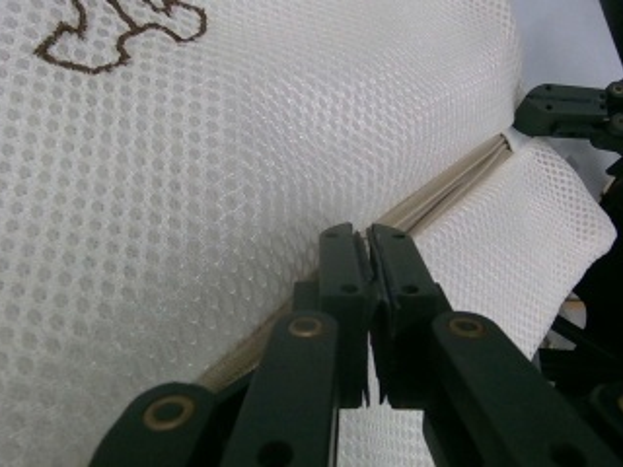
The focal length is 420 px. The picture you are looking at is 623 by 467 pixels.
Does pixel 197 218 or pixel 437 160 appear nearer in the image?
pixel 197 218

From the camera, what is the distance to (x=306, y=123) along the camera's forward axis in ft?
0.449

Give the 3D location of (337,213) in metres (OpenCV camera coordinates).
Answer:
(0.008, -0.006, 0.131)

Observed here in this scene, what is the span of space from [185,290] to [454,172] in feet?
0.417

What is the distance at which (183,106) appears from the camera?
11.9cm

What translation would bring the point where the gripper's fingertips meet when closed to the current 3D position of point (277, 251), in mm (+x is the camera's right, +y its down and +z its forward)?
(-21, -3, 1)

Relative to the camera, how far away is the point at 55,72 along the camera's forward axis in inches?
4.07

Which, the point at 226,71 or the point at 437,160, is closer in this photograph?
the point at 226,71

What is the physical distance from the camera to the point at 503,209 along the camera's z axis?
0.191m

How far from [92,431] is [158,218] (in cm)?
5.0

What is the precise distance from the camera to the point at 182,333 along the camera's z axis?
104mm

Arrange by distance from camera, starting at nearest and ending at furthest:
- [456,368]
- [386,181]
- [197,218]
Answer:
[456,368], [197,218], [386,181]

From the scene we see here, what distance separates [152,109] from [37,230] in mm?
42

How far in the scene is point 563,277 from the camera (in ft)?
0.669

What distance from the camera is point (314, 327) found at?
0.234 ft

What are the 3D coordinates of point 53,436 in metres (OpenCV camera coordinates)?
(-0.055, 0.043, 0.090)

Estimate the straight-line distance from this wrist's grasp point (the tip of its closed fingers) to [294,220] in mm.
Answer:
21

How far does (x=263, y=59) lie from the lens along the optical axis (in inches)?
5.33

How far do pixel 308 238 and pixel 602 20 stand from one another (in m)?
0.376

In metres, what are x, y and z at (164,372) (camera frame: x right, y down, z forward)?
(-0.032, 0.030, 0.091)

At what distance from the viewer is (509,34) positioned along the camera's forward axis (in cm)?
21.4

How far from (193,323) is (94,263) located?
27 millimetres

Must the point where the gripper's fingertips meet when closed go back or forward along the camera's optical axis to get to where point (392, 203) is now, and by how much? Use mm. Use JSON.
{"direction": "forward", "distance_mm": 43}

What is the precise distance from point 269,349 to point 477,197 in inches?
5.77

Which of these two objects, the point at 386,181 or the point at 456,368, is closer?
the point at 456,368

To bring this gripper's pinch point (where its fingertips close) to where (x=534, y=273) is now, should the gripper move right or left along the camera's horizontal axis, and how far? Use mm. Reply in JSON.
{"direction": "right", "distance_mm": 92}

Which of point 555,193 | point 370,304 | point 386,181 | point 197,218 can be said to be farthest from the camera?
point 555,193
